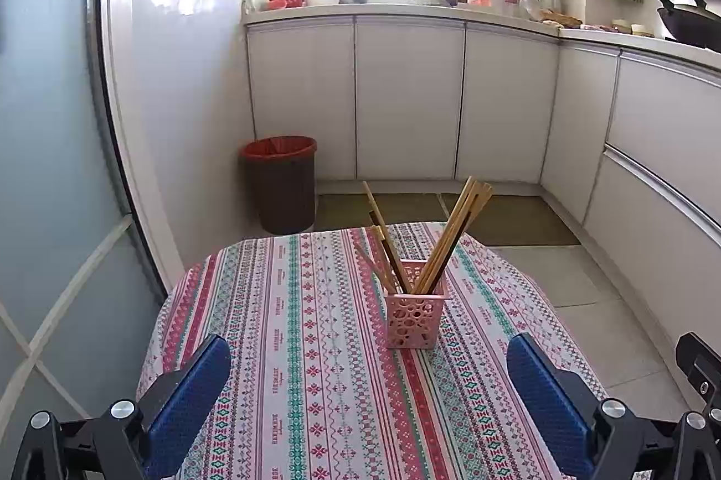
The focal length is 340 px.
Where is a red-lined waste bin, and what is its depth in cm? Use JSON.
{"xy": [279, 165], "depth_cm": 103.0}
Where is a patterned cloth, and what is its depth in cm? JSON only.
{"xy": [344, 459], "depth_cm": 31.6}
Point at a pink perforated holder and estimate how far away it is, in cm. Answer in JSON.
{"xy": [412, 315], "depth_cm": 41.6}
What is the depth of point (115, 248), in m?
0.37
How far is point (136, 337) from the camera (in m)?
0.40
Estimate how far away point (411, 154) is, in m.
1.32
